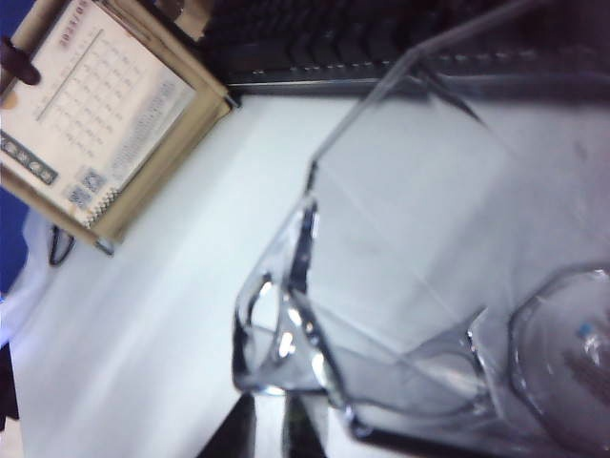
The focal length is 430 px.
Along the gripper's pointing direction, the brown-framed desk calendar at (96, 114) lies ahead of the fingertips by 29.8 cm.
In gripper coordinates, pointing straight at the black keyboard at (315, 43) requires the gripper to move up.
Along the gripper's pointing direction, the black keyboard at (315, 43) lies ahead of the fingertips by 21.6 cm.
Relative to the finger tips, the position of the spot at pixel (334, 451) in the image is lower.
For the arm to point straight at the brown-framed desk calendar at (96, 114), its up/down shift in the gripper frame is 3.0 cm down.
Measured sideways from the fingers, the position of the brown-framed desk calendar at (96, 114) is 17.8 cm left.
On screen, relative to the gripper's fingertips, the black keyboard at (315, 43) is higher.
